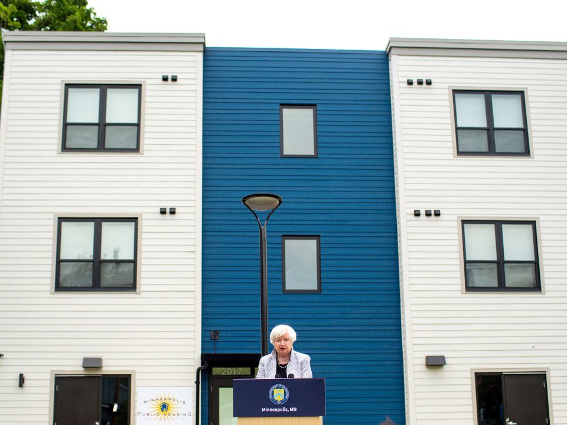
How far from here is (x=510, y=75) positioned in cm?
1400

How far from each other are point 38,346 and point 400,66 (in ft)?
26.6

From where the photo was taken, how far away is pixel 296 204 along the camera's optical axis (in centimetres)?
1322

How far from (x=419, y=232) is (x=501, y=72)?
3.54 m

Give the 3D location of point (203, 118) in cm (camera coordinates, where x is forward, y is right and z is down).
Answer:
(1348, -145, -170)

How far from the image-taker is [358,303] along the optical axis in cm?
1288

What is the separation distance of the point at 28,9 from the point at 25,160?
29.6ft

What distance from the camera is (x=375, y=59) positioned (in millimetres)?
14129

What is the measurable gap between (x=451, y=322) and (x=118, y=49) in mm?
7637

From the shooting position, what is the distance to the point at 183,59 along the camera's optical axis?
44.4 feet

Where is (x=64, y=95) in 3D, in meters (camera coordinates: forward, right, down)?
(13.30, -3.93, -2.10)

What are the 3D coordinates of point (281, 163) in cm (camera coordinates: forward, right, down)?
(1340, -4, -88)

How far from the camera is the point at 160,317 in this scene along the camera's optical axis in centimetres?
1242

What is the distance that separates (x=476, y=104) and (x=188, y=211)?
5.69m

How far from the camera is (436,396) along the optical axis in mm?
12438

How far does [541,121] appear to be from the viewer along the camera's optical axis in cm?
1384

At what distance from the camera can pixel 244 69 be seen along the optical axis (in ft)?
45.2

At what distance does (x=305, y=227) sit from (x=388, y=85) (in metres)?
3.21
